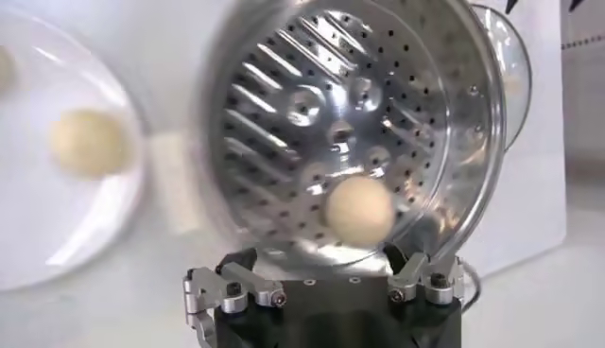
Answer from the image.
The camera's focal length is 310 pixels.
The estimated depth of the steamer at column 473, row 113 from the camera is 32.8 centimetres.
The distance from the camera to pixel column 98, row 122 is 37.2 centimetres.
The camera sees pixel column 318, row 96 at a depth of 31.1 centimetres.
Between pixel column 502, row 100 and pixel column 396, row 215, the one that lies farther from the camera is pixel column 396, row 215.
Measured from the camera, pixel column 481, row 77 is 30.1 centimetres away.
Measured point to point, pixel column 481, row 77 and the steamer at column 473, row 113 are 4.1 centimetres apart.
